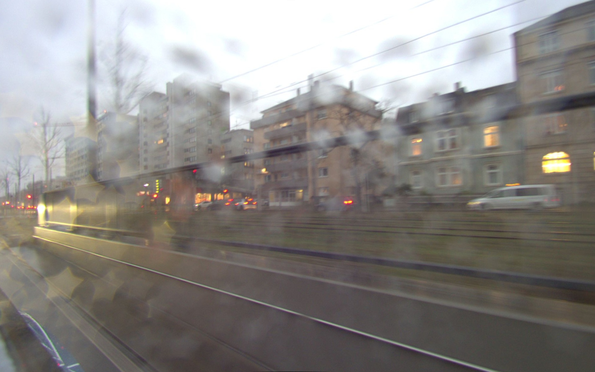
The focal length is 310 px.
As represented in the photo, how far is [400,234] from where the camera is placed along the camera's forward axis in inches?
298

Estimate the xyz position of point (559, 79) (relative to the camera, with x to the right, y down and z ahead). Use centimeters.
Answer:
(225, -86, 261)

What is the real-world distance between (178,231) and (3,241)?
5.16 m

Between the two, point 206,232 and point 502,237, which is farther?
point 206,232

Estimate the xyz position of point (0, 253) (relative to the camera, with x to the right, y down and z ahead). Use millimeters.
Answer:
(-7381, 1672, 7801)

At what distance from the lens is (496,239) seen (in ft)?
19.8

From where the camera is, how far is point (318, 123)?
147ft

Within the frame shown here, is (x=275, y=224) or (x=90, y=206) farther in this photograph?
(x=275, y=224)

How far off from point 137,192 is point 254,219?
66.9m

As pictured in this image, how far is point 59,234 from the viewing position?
702cm

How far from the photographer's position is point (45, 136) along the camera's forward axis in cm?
1592

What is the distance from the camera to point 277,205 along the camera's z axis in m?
52.6

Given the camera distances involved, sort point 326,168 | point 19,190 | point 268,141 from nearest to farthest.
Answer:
point 19,190 < point 326,168 < point 268,141

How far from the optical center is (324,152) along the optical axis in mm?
38056

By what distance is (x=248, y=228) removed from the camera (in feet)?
35.8

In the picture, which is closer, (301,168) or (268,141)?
(301,168)

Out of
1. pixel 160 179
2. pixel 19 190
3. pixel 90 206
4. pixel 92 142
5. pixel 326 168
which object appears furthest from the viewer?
pixel 160 179

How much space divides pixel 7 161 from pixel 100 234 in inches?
813

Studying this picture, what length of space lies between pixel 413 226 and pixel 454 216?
539 centimetres

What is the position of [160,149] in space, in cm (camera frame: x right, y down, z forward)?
(-2831, -726, 6609)

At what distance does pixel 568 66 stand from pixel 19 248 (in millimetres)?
11703

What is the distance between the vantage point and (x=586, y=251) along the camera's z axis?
4.42 metres

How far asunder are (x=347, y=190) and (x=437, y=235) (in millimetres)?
36917
